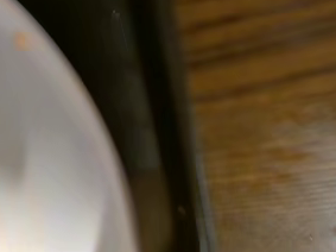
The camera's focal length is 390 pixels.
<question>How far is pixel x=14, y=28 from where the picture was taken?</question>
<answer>about 4.5 inches</answer>
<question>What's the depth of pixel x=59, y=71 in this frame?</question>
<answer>about 4.6 inches</answer>
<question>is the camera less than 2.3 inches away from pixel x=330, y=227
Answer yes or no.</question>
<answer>no</answer>
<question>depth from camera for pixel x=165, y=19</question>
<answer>about 4.4 inches</answer>
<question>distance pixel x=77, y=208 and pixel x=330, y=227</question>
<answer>about 3.2 inches</answer>
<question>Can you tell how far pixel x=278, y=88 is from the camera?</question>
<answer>about 4.5 inches</answer>
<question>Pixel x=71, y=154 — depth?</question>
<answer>about 4.8 inches</answer>
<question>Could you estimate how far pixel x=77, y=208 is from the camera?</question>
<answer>about 5.0 inches</answer>
